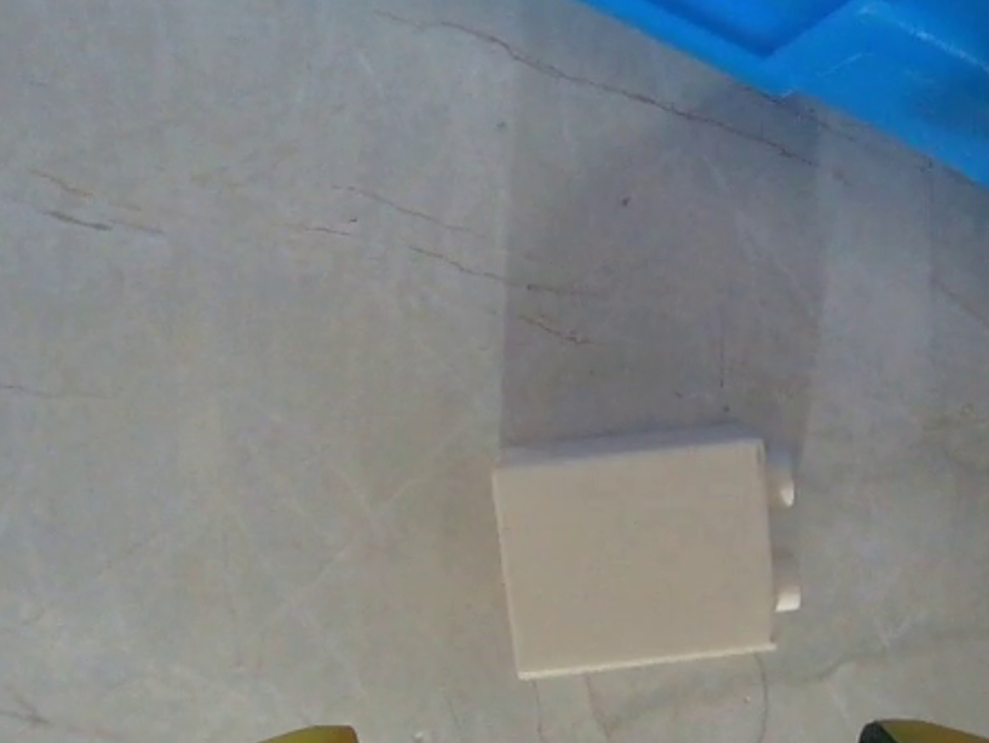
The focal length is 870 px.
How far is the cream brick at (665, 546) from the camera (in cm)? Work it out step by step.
Physical span ≈ 3.9 cm
Opposite edges: (503, 565), (774, 535)
Span in pixels = √((774 - 503)² + (565 - 535)²) = 273 px
Depth = focal length × physical span / span in pixels = 870 × 3.9 / 273 = 12.4 cm
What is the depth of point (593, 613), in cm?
12.5
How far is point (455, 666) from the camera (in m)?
0.142
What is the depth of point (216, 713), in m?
0.142
